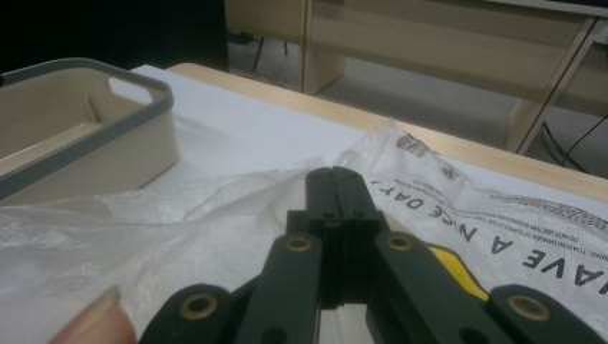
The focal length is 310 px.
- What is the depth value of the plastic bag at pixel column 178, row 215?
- 31.4 cm
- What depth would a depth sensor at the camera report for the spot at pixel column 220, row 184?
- 35.5 cm
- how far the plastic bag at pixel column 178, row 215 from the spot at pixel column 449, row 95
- 234.1 cm
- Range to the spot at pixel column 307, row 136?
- 43.8 cm
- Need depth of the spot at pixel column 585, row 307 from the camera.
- 20.8 cm
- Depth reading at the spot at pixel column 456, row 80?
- 152.9 cm
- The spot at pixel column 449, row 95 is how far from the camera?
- 224.4 cm
